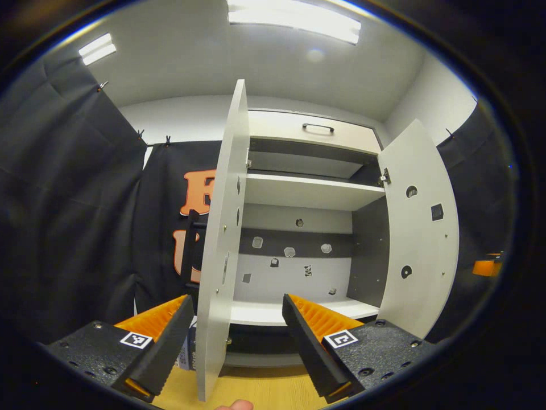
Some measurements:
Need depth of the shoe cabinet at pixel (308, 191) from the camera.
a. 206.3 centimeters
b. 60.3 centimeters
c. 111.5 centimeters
b. 60.3 centimeters

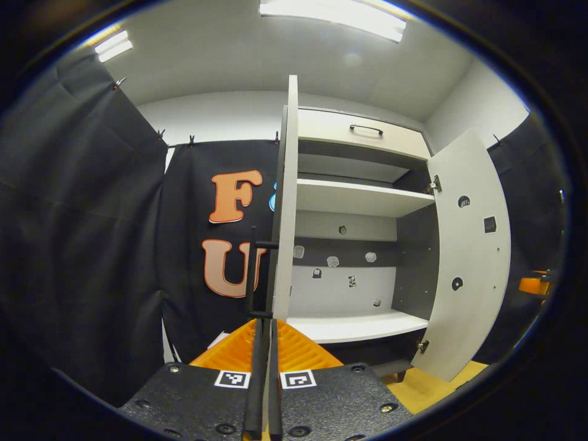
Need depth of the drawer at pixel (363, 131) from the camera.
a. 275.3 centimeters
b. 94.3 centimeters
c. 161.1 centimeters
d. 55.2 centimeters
d. 55.2 centimeters

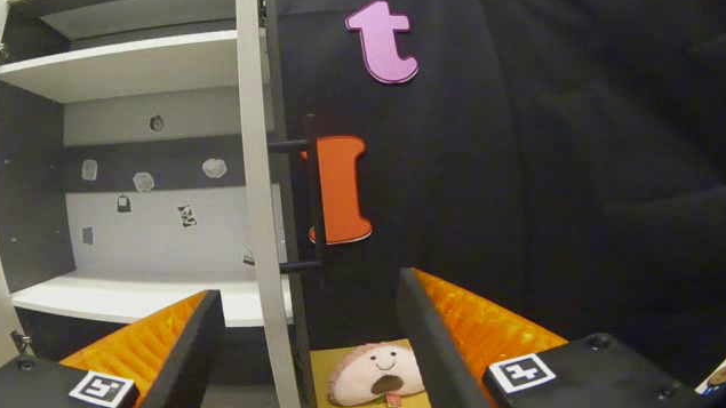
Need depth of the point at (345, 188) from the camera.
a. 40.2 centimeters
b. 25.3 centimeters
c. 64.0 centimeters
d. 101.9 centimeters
d. 101.9 centimeters

